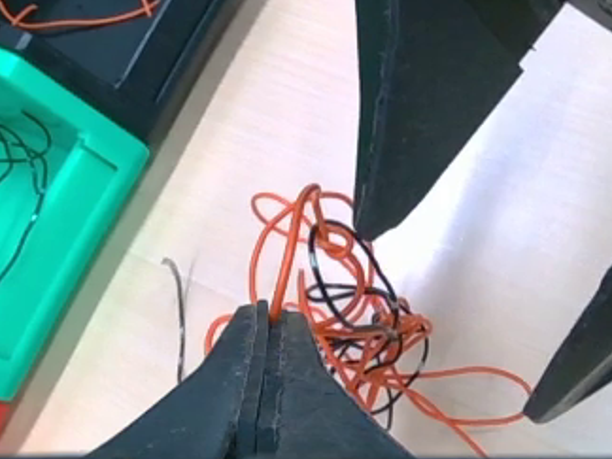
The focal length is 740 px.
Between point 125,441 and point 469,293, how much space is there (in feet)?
0.784

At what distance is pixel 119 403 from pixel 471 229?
0.545 feet

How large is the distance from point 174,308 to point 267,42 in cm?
13.5

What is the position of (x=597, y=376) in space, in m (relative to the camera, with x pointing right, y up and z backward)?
(0.061, -0.031, -0.155)

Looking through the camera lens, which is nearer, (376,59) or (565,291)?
(376,59)

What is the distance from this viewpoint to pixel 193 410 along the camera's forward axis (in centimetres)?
9.1

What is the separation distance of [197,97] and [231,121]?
22 mm

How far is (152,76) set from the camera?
31.7cm

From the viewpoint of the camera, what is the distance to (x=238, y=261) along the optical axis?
32.4 centimetres

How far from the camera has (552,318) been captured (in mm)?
296

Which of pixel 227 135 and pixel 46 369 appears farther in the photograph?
pixel 227 135

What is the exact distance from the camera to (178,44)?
1.063 ft

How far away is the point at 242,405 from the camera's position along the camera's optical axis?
9.3cm

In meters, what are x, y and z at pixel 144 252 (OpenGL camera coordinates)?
(-0.073, -0.010, -0.332)

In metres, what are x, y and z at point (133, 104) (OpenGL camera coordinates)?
(-0.072, 0.052, -0.310)

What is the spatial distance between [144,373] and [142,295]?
0.112 ft

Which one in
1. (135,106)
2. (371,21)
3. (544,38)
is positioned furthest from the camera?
(544,38)

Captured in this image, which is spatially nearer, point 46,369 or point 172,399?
point 172,399

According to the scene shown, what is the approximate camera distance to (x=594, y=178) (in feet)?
1.023

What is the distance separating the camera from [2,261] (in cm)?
33.4

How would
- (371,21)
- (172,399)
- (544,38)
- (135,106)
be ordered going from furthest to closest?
(544,38) > (135,106) > (371,21) > (172,399)

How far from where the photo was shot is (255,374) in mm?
105

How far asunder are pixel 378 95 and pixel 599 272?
0.173 m
